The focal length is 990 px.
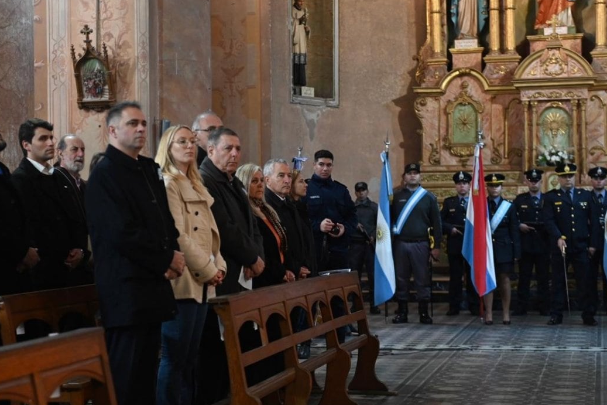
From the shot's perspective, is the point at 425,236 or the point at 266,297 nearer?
the point at 266,297

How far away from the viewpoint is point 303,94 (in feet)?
53.7

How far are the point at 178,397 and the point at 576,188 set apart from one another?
7849 mm

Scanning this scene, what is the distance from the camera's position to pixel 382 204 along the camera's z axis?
37.5 feet

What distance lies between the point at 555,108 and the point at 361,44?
362 centimetres

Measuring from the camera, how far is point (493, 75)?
53.5ft

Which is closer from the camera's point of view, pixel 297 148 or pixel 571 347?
pixel 571 347

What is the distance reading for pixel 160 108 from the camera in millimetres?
9907

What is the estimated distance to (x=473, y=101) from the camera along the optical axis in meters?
16.3

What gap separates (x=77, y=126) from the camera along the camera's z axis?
397 inches

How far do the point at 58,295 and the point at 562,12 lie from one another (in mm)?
12860

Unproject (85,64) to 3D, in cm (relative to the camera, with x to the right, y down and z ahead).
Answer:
(-218, -137, 988)

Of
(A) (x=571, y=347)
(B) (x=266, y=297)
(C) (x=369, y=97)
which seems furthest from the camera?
(C) (x=369, y=97)

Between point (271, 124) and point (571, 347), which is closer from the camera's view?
point (571, 347)

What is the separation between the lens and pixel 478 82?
16.3 m

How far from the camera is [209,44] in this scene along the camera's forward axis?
34.2ft

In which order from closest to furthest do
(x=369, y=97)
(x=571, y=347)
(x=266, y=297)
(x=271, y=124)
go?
1. (x=266, y=297)
2. (x=571, y=347)
3. (x=271, y=124)
4. (x=369, y=97)

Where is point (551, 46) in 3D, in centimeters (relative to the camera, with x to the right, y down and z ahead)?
(387, -243, 1559)

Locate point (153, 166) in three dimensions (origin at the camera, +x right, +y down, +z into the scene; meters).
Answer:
(-0.74, -0.18, 4.91)

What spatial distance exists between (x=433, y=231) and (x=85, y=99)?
4.29 metres

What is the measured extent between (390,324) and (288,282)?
18.9ft

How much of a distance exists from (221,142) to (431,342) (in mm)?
4589

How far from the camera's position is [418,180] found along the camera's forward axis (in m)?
11.9
